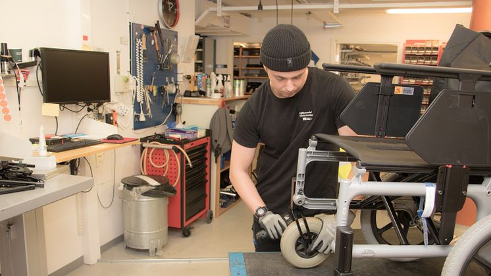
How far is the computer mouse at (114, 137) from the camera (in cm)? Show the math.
Opposite edges: (106, 137), (123, 137)
True size ≈ 11.7 cm
Size in pixels = 123 - 106 = 17 px
Focal length ≈ 390 px
Depth = focal length × true size / size in pixels = 390 × 11.7 / 17 = 268.4 cm
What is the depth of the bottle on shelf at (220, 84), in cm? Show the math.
Opposite edges: (219, 73), (219, 97)
True size ≈ 27.6 cm
Size in pixels = 97 - 73 = 24 px
Depth = focal length × true size / size in pixels = 390 × 27.6 / 24 = 448.5 cm
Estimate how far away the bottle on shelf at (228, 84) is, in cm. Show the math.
Opposite edges: (228, 74), (228, 97)
True size ≈ 27.5 cm
Size in pixels = 97 - 74 = 23 px
Depth = focal length × true size / size in pixels = 390 × 27.5 / 23 = 466.3 cm
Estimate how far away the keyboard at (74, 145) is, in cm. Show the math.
Opposite edges: (47, 150), (99, 140)
True size ≈ 32.7 cm
Size in pixels = √((99 - 47)² + (150 - 140)²) = 53 px
Depth = focal length × true size / size in pixels = 390 × 32.7 / 53 = 240.6 cm
